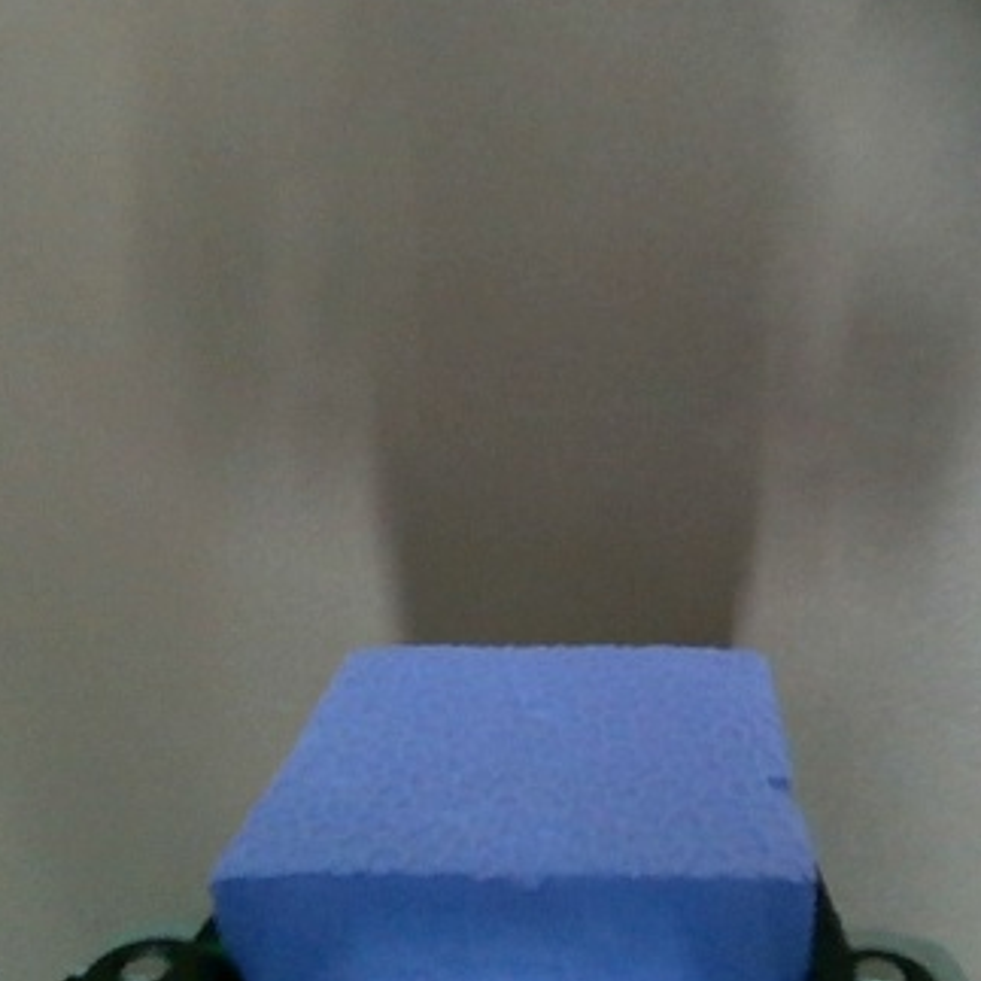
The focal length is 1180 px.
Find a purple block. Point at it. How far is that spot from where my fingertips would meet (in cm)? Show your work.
Where the fingertips would meet: pixel (546, 904), depth ≈ 16.4 cm
Purple block: pixel (511, 900), depth ≈ 11.0 cm
Forward = object depth - fingertip depth = 11.0 - 16.4 = -5.4 cm
Right of the fingertips ≈ 0.0 cm
Down from the fingertips ≈ -2.1 cm
Straight-line distance = sqrt(forward^2 + right^2 + down^2) = sqrt((-5.4)^2 + 0.0^2 + (-2.1)^2) = 5.8 cm
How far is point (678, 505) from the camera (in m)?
0.203
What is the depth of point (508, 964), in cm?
11.1
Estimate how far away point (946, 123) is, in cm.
17.9
